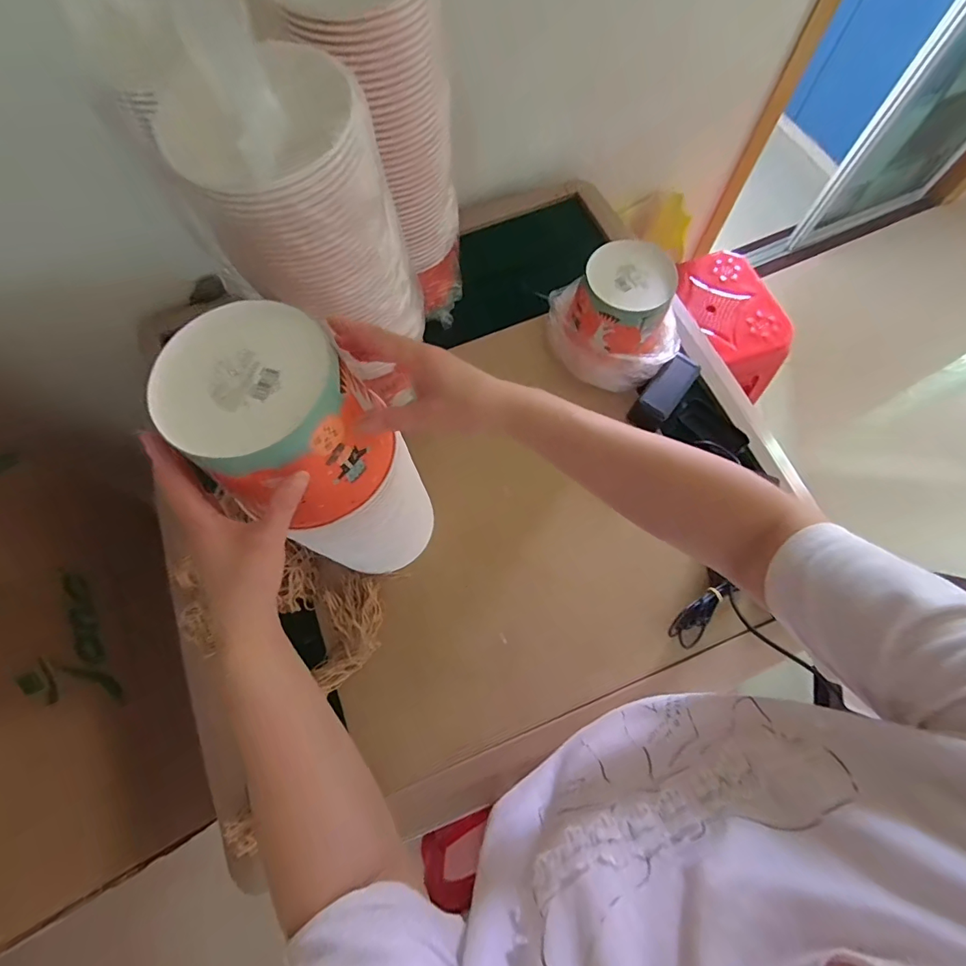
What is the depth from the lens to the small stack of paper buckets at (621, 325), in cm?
71.9
